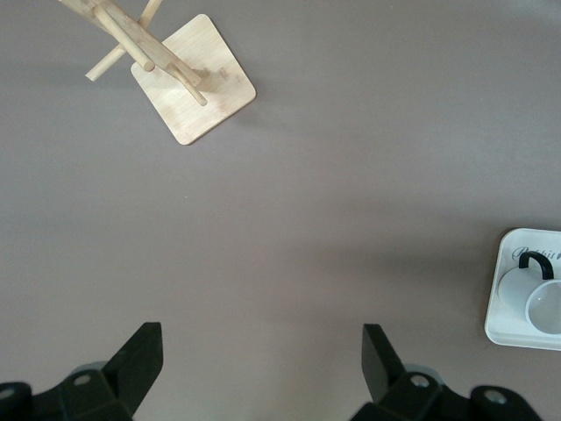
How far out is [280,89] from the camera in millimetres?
580

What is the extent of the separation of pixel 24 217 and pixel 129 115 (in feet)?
0.932

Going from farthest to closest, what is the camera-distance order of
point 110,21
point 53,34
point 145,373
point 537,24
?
point 53,34 → point 537,24 → point 110,21 → point 145,373

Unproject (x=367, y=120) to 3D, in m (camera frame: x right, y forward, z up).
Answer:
(0.145, 0.582, 0.161)

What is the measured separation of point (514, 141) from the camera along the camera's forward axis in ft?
1.891

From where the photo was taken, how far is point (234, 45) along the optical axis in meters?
0.571

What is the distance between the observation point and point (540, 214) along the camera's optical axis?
1.948ft

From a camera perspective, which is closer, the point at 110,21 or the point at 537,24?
the point at 110,21

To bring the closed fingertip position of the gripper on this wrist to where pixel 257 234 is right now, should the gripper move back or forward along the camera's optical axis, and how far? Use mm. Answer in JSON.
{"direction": "forward", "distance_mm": 456}

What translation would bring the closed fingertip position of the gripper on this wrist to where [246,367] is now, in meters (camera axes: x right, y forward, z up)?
(-0.061, 0.498, -0.237)

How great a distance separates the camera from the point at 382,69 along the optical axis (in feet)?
1.862

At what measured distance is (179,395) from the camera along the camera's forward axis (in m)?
0.678

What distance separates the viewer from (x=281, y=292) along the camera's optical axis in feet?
2.084

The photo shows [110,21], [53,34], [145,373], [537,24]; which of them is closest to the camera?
[145,373]

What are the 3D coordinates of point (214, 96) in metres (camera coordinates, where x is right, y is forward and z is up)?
(-0.117, 0.577, 0.201)

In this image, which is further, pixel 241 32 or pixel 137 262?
pixel 137 262

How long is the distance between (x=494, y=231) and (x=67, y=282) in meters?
0.801

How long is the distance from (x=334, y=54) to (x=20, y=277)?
2.350 feet

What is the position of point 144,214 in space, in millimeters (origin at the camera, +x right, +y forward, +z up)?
(-256, 624, 0)

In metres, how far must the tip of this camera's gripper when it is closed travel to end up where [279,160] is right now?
0.462

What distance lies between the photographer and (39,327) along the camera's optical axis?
667 mm

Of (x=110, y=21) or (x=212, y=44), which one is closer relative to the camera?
(x=110, y=21)

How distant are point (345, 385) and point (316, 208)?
35.4 centimetres

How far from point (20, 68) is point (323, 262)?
63.6cm

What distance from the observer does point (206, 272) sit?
636mm

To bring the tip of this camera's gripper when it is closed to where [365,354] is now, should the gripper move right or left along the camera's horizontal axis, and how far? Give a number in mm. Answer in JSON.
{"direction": "right", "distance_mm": 45}

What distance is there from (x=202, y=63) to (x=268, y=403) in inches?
25.52
